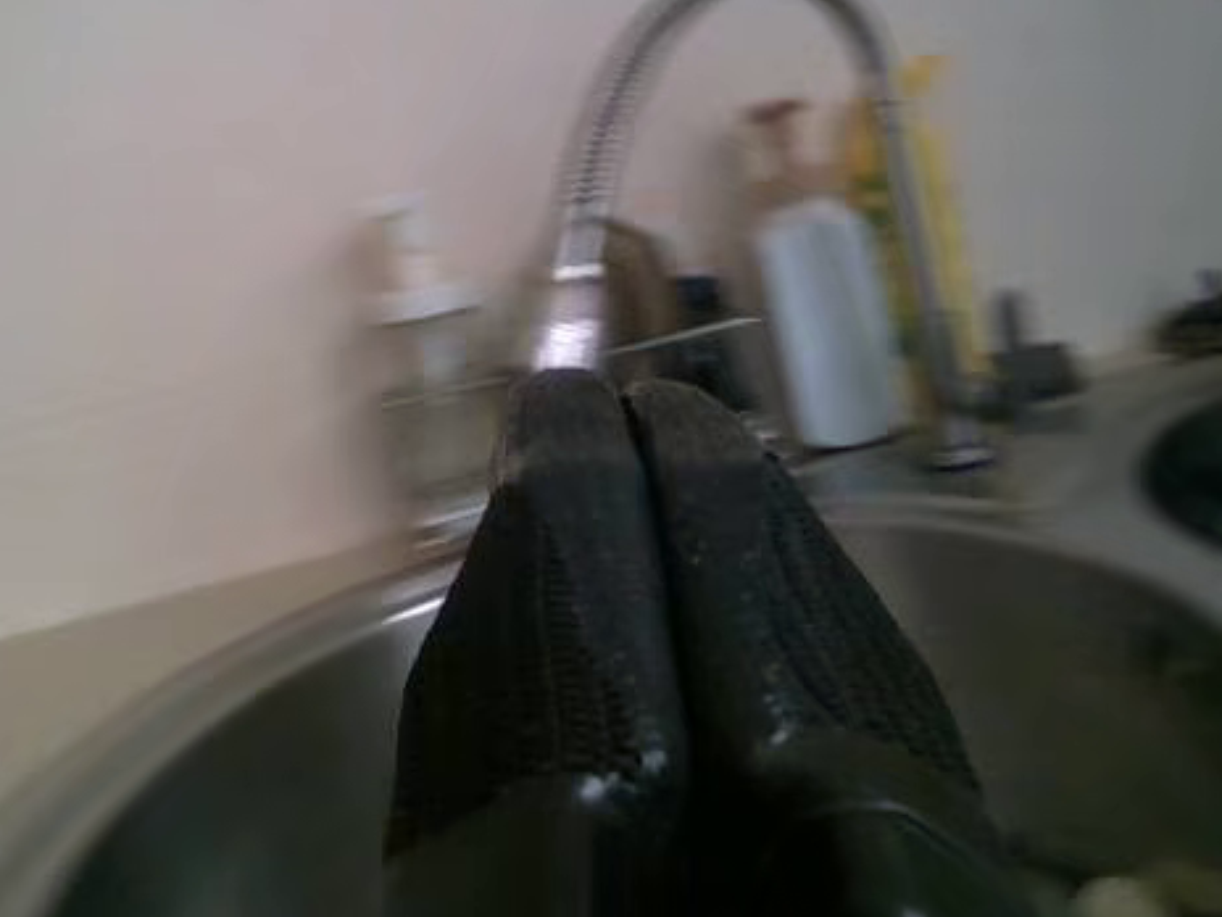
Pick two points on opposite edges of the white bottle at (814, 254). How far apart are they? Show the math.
Physical span ≈ 18.0 cm
Endpoints: (780, 103), (859, 445)
Span in the image = sqrt((859 - 780)^2 + (445 - 103)^2) = 351 px
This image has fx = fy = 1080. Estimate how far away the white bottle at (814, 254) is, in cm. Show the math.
Depth = focal length * physical span / span in the image = 1080 * 18.0 / 351 = 55.4 cm
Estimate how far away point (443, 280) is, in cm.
58.4
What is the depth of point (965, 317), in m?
0.578
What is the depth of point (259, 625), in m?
0.510
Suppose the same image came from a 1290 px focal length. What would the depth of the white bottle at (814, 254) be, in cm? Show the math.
Depth = focal length * physical span / span in the image = 1290 * 18.0 / 351 = 66.2 cm
